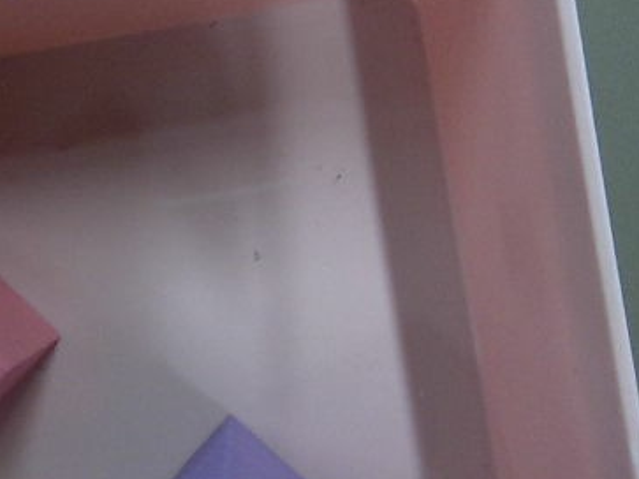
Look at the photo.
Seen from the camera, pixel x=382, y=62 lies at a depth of 288 mm.
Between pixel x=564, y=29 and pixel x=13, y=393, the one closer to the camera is pixel x=564, y=29.
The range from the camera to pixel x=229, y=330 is 289 mm.
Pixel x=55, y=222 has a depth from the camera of 282 mm.
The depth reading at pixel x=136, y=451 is 289 mm.
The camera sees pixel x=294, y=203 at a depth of 288 mm.
